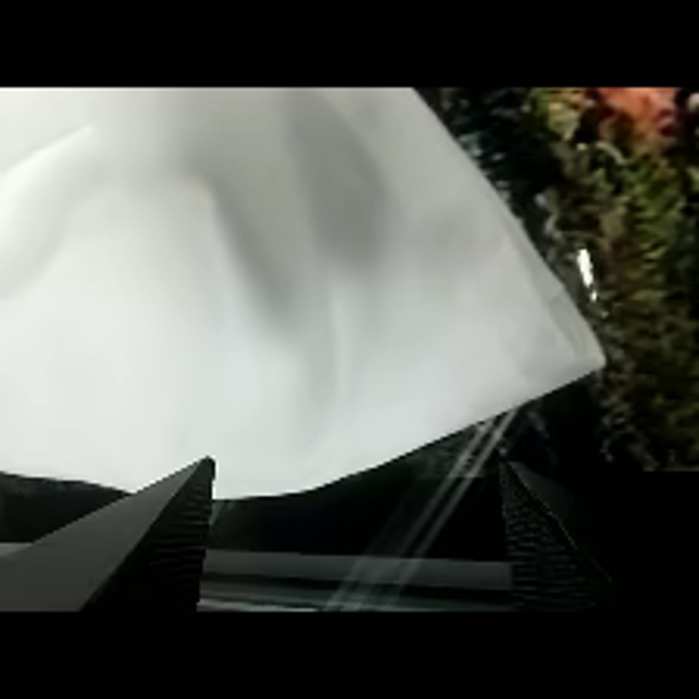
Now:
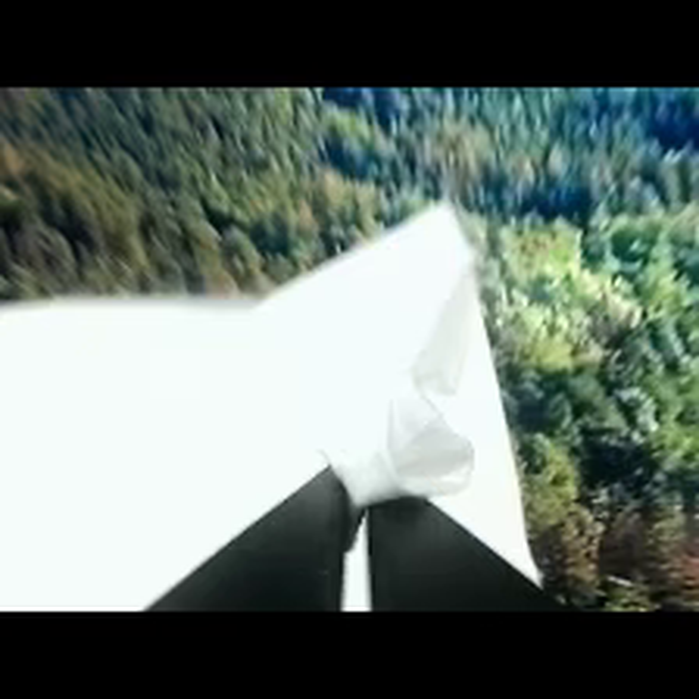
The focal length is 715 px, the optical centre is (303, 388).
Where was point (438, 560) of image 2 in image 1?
on the gripper
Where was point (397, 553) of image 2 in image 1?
on the gripper
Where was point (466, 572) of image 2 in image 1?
on the gripper
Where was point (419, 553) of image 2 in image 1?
on the gripper
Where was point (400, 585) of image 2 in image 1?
on the gripper
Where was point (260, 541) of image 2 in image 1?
on the gripper
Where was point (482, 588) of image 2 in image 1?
on the gripper
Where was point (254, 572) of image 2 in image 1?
on the gripper
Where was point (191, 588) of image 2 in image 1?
on the gripper
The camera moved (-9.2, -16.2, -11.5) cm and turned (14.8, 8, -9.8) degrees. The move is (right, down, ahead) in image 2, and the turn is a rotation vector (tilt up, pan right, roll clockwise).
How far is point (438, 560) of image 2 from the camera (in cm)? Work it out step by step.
Same point in image 1: it moves with the camera, so can't triangulate
Estimated depth: about 12.0 cm
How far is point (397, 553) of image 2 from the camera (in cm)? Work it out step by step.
Same point in image 1: it moves with the camera, so can't triangulate
Estimated depth: about 12.7 cm
